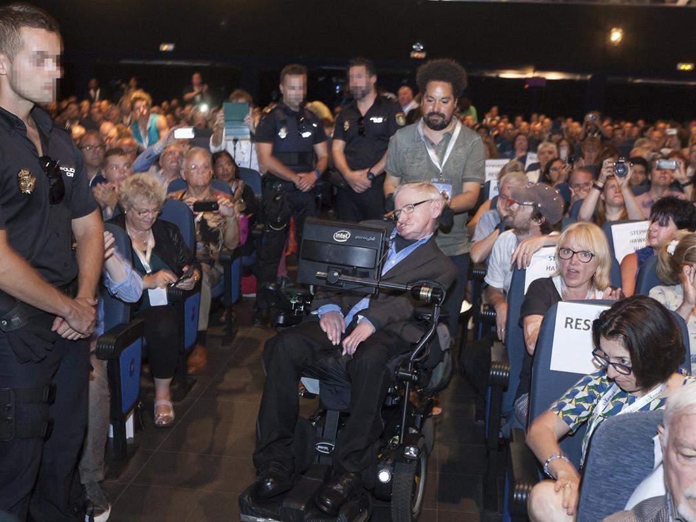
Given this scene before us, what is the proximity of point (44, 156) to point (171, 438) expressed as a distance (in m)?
1.92

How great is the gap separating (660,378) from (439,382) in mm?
1223

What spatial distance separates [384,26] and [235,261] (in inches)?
444

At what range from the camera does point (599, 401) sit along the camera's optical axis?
2197 mm

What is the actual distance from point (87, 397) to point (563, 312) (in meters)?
1.59

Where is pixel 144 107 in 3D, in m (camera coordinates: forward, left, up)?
(7.64, 2.11, 1.58)

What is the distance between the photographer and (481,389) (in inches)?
132

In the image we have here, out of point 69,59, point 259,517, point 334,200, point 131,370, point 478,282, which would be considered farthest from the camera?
point 69,59

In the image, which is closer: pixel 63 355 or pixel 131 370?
pixel 63 355

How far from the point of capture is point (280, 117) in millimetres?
5335

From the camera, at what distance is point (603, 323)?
2.11 m

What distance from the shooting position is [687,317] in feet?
9.43

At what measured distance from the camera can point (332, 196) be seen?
9.85m

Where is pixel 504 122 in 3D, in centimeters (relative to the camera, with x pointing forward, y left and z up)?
(1308, -277, 244)

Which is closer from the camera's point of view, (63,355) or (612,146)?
(63,355)

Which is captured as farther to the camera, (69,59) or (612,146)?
(69,59)

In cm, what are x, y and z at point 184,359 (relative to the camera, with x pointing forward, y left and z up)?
(417, 92, -56)

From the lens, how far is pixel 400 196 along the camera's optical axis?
10.1 feet

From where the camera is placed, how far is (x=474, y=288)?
4420 mm

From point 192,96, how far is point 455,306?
7905mm

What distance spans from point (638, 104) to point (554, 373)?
17440 mm

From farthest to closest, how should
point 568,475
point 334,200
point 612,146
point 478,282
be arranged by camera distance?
1. point 334,200
2. point 612,146
3. point 478,282
4. point 568,475

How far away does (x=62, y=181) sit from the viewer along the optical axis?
2.19 m
